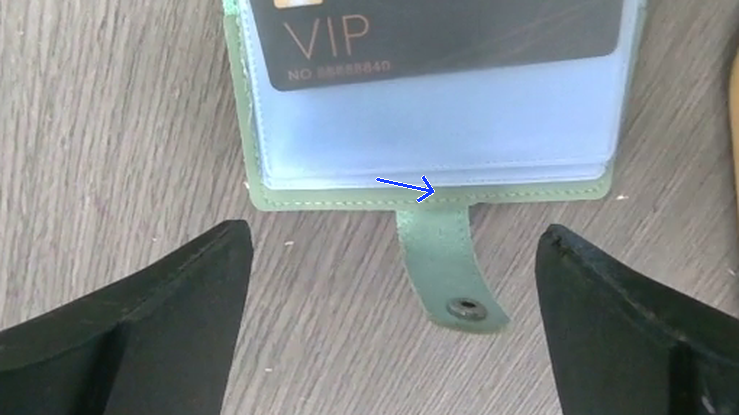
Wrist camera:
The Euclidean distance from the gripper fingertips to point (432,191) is 0.031 m.
